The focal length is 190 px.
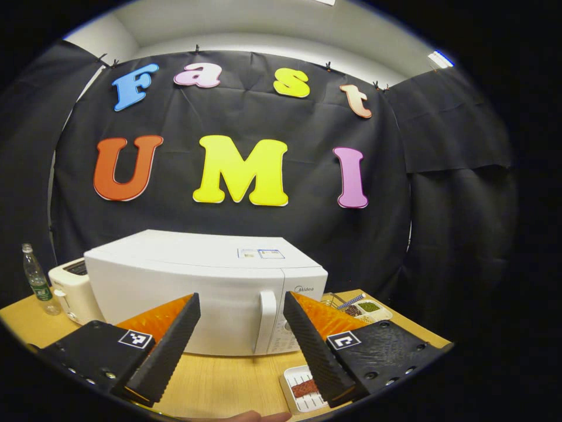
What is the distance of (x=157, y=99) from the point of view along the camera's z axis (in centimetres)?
51.4

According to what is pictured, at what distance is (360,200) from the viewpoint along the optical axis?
74.0 cm

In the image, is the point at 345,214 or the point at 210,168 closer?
the point at 210,168

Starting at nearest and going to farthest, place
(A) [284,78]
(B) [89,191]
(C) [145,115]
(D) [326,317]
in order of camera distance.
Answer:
(D) [326,317]
(B) [89,191]
(C) [145,115]
(A) [284,78]

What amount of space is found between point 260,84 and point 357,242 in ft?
2.976

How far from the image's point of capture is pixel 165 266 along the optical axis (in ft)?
0.663

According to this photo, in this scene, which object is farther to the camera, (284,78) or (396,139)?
(396,139)

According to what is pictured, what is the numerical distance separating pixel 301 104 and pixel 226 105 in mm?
340

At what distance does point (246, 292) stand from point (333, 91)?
1.074m

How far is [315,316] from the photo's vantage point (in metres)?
0.107

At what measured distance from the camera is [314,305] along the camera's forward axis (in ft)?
0.405

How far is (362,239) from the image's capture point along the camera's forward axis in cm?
75.5

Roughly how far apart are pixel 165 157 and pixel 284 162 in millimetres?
443

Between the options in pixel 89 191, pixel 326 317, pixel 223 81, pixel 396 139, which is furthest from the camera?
pixel 396 139

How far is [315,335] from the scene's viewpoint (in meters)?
0.081

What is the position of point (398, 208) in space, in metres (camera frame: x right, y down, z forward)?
(0.629, -0.017, 0.834)

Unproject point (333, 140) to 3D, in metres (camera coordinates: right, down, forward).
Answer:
(0.247, -0.351, 0.750)

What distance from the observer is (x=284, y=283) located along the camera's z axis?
24.1 cm

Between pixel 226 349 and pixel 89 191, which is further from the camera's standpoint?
pixel 89 191

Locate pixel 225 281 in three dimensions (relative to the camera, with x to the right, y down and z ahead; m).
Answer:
(-0.068, 0.104, 0.216)

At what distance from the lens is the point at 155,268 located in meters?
0.189

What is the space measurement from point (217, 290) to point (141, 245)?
7.85 inches

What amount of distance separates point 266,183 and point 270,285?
1.569 feet
